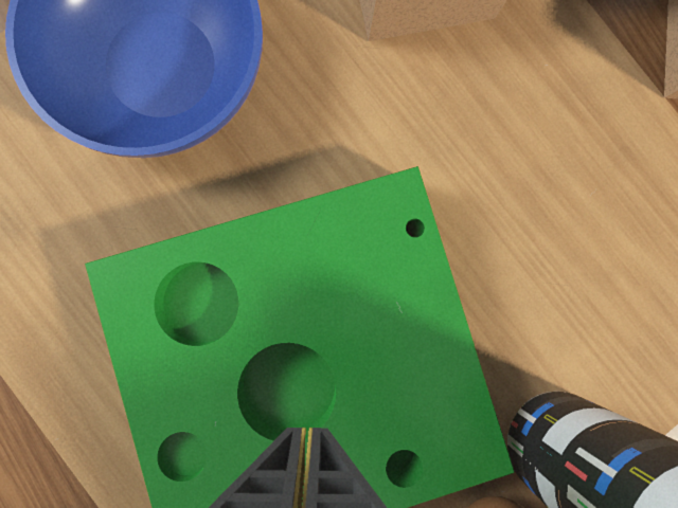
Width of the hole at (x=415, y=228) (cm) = 1
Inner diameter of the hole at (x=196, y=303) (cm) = 4
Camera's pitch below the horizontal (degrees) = 86
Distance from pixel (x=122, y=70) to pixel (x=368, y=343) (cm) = 19
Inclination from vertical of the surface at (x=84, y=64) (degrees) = 56
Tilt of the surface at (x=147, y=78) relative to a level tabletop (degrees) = 0
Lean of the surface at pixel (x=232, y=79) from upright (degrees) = 52
